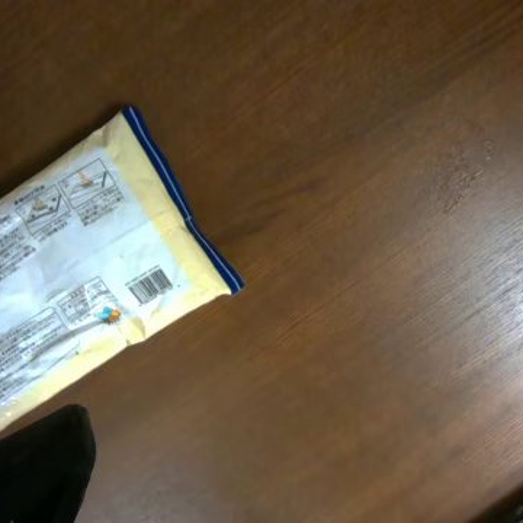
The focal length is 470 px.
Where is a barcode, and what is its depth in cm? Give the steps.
Location: (146, 288)
Edge pixels: (134, 295), (166, 277)
Size in the image = √((166 − 134)² + (295 − 277)²) = 37 px
Physical size ≈ 2.4 cm
Distance from the camera = focal length × physical size / size in the image = 470 × 2.4 / 37 = 30.5 cm
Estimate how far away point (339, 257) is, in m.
0.35
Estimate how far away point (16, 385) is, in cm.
31.1
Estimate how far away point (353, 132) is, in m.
0.33
